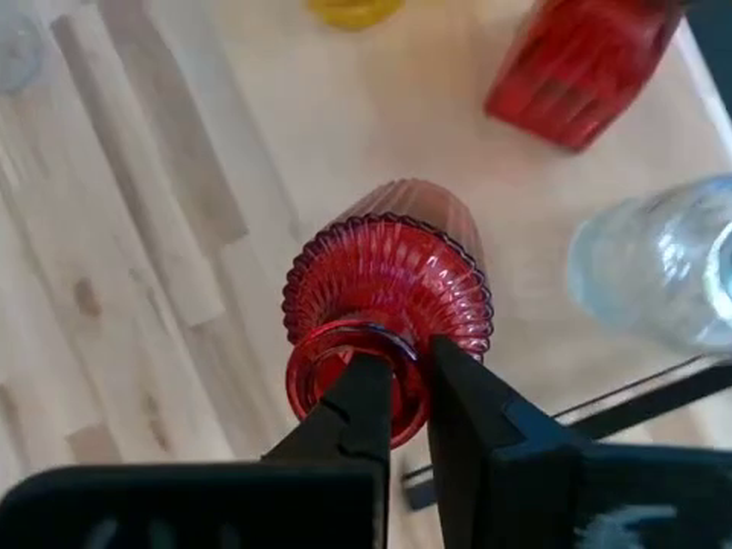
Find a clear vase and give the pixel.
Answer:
(714, 267)

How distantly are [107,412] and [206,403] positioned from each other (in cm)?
8.8

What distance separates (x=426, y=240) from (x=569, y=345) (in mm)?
154

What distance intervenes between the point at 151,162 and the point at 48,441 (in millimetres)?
256

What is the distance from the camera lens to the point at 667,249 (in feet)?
0.54

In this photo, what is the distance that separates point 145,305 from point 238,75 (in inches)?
9.26

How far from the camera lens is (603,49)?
0.16 meters

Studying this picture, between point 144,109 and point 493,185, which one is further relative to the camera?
point 144,109

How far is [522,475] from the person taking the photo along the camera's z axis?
51 mm

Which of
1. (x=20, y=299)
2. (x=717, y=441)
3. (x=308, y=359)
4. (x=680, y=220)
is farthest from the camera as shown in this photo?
(x=20, y=299)

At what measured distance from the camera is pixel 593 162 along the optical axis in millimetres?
234

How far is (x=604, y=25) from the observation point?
0.508 feet

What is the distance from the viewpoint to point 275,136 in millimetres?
246

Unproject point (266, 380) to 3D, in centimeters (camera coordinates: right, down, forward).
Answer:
(-8.1, 8.6, 40.1)

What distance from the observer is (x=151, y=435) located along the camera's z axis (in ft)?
1.34

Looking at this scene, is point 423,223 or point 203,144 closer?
point 423,223

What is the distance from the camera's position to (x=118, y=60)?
0.40 metres

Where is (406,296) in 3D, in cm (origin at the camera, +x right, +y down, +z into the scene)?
(0.9, 0.5, 11.2)
